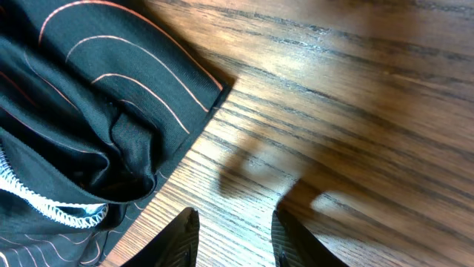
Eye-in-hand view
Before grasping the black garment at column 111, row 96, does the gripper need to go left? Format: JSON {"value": true}
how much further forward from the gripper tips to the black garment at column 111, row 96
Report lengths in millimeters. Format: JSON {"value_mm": 19}
